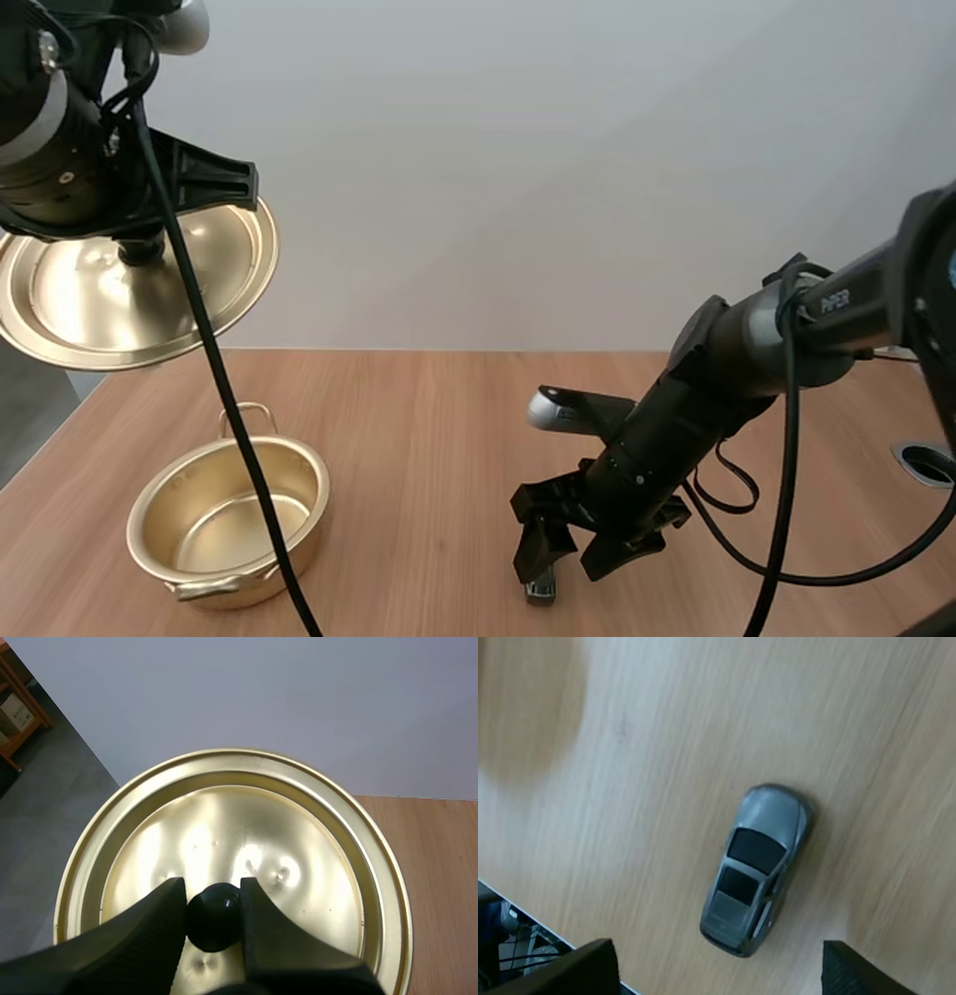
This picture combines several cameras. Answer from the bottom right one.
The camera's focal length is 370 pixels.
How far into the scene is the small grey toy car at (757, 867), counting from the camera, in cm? Approximately 13.2 cm.
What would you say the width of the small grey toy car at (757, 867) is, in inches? Looks like 1.0 in.
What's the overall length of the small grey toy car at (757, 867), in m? Around 0.066 m, longest side.
